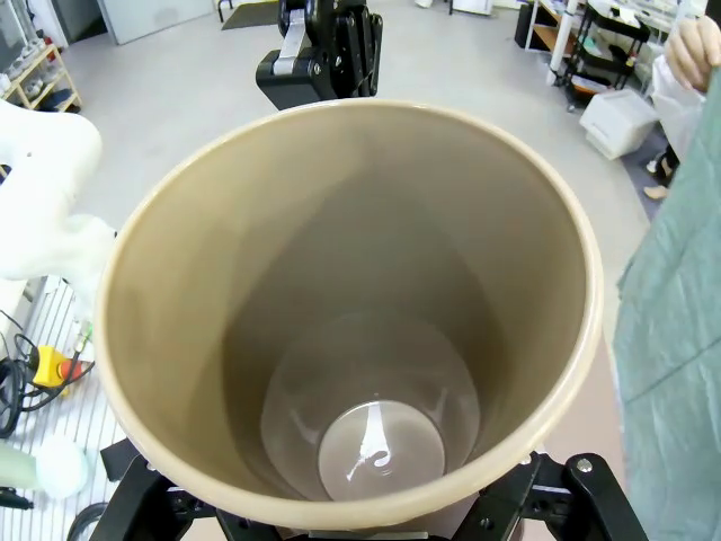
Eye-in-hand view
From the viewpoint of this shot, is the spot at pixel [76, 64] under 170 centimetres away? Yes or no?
no
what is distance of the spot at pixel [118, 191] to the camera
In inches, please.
Roughly 75.9 inches.
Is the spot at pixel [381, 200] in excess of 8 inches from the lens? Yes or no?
no
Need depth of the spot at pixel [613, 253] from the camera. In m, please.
About 1.631 metres from the camera.
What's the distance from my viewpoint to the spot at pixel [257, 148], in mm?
I'd say 115 millimetres.
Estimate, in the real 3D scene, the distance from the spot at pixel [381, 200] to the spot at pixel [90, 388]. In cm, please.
It's about 75.1 centimetres.
